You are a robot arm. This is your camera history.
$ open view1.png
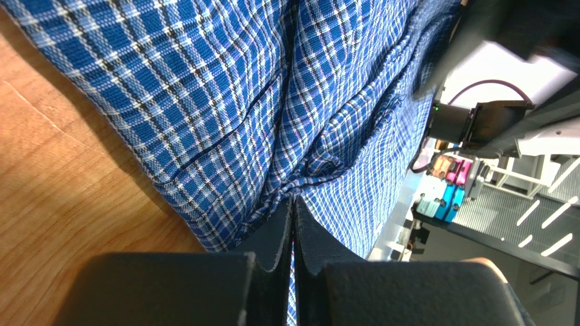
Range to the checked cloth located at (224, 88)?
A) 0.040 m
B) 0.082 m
B) 0.082 m
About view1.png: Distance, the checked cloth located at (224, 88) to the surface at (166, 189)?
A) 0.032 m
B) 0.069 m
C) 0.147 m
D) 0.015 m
A) 0.032 m
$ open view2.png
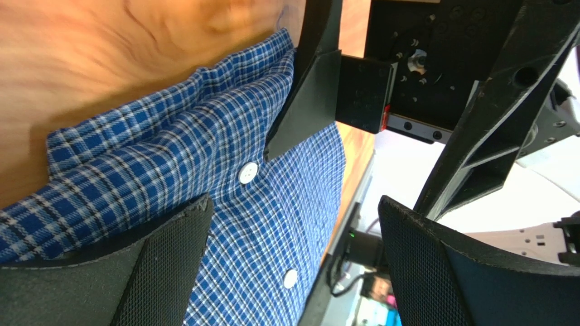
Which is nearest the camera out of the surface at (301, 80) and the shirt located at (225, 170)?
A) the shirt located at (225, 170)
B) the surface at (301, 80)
A) the shirt located at (225, 170)
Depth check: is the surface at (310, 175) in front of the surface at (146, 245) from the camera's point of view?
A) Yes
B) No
B) No
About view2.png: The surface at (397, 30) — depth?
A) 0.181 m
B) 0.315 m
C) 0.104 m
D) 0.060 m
A) 0.181 m
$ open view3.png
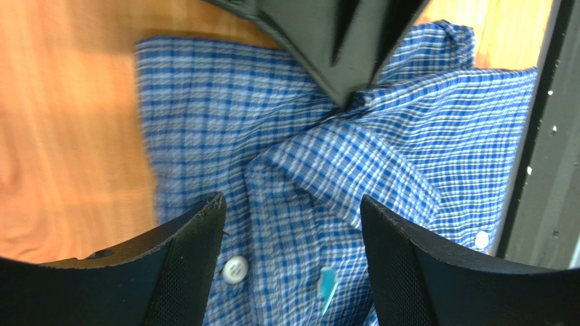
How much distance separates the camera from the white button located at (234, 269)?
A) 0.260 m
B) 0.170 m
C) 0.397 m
B) 0.170 m
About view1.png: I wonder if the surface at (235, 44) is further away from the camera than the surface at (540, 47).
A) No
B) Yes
A) No
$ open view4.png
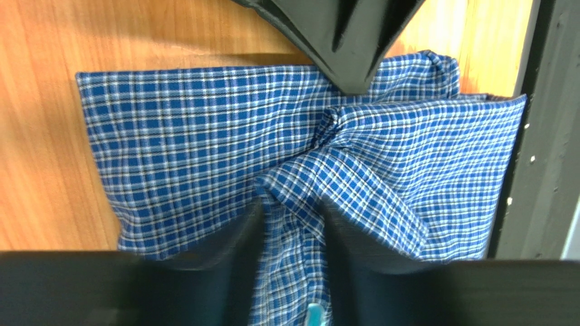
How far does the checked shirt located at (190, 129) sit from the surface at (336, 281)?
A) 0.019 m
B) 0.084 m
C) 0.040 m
B) 0.084 m
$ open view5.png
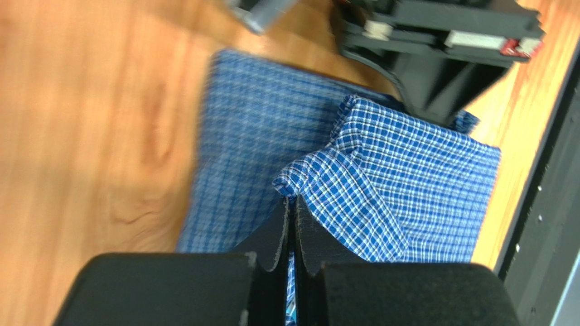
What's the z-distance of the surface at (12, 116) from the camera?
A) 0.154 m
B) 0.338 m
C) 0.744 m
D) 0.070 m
A) 0.154 m
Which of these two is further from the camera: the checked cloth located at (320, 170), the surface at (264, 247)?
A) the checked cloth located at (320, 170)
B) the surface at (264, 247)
A) the checked cloth located at (320, 170)
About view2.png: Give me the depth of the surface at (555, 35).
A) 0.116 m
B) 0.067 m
A) 0.116 m
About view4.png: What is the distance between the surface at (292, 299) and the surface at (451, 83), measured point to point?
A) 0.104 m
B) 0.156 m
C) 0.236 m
B) 0.156 m
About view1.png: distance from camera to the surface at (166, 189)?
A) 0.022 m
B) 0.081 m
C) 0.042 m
B) 0.081 m
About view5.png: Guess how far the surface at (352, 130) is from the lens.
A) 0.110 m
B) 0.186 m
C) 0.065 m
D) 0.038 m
B) 0.186 m
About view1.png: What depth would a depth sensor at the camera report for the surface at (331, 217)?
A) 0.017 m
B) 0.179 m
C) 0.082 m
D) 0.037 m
B) 0.179 m
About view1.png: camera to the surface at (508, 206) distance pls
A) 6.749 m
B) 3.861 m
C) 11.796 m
B) 3.861 m
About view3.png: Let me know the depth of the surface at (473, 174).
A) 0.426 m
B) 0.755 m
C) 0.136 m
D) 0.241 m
D) 0.241 m
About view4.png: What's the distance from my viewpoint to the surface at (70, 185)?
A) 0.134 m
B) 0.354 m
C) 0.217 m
A) 0.134 m
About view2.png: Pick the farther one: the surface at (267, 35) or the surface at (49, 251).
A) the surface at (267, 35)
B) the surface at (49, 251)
A) the surface at (267, 35)
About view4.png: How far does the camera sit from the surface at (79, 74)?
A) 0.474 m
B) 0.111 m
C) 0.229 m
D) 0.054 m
B) 0.111 m
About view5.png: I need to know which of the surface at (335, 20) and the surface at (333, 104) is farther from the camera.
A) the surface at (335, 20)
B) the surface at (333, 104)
B) the surface at (333, 104)
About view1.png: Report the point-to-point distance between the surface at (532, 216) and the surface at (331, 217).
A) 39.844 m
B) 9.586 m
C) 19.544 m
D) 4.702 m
D) 4.702 m
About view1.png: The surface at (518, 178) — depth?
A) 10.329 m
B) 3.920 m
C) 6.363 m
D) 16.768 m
B) 3.920 m
